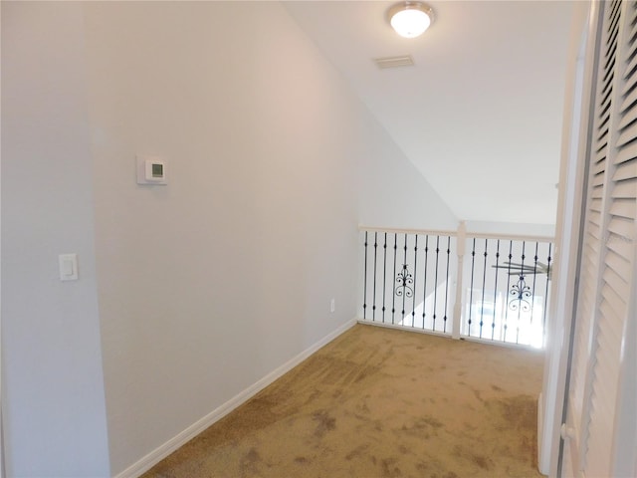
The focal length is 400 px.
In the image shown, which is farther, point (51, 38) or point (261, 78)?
point (261, 78)

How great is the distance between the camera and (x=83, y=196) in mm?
1662

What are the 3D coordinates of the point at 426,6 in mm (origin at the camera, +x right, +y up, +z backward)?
(721, 1552, -2670)

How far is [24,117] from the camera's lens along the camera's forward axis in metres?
1.57

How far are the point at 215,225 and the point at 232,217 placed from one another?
15 cm

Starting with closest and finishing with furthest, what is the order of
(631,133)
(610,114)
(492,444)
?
(631,133) → (610,114) → (492,444)

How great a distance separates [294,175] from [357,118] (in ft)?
4.49

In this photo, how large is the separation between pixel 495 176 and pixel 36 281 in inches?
217

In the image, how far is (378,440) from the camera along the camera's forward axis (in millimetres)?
2254

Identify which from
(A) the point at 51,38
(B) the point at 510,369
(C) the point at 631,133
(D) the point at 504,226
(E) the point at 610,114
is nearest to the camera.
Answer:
(C) the point at 631,133

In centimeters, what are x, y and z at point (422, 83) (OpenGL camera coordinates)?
(94, 141, -363)

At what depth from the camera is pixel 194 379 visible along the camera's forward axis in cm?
227

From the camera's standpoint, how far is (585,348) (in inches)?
36.9

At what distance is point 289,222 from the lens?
3004 mm

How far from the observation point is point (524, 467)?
6.72 ft

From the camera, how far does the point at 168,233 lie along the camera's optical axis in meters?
2.03

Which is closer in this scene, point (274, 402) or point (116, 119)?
point (116, 119)

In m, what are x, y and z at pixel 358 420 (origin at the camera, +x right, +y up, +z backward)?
(0.25, -1.11, -2.44)

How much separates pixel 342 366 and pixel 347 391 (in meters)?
0.42

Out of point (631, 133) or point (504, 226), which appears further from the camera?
point (504, 226)

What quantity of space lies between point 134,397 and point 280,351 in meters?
1.23

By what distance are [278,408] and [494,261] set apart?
7.88m

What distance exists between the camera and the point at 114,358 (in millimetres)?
1828
